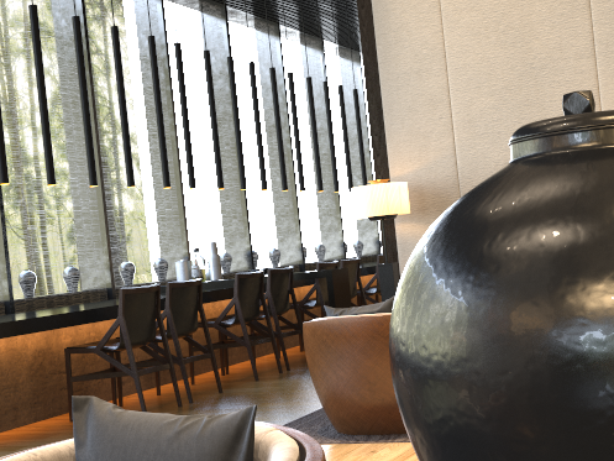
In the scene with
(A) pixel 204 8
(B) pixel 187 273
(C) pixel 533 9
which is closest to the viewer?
(C) pixel 533 9

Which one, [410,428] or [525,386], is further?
[410,428]

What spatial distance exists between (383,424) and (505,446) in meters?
4.64

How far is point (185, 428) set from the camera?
202 cm

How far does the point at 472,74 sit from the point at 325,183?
8.15m

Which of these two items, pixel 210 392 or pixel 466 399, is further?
pixel 210 392

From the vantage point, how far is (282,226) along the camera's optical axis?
14410 millimetres

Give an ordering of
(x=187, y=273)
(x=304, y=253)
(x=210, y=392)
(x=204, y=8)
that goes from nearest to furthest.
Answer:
1. (x=210, y=392)
2. (x=187, y=273)
3. (x=204, y=8)
4. (x=304, y=253)

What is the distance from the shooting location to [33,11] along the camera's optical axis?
7.59 metres

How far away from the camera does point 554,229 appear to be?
0.70 m

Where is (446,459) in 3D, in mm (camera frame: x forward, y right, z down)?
(739, 94, 154)

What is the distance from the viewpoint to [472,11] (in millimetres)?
7354

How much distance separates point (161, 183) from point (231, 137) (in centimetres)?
161

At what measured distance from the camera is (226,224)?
13050 mm

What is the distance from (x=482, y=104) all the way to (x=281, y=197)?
271 inches

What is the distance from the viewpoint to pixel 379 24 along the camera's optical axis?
7.61 metres

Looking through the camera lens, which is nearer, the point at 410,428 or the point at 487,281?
the point at 487,281

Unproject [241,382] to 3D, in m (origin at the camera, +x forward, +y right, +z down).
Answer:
(8.22, -0.50, 1.15)

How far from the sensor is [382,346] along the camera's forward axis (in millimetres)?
5107

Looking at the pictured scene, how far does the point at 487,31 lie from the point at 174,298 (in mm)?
2733

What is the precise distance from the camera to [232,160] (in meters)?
13.0

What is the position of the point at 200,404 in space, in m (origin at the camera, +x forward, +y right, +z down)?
(7.15, -0.70, 1.15)

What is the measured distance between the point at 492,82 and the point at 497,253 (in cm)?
677
